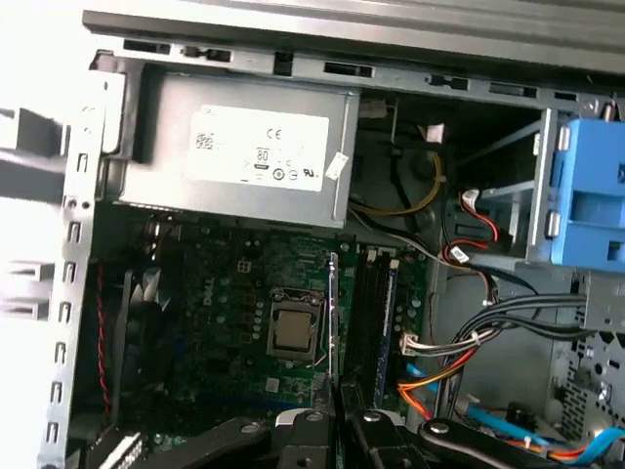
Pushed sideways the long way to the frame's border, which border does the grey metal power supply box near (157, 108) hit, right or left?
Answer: Right
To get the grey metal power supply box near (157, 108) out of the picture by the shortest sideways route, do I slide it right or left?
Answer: Left
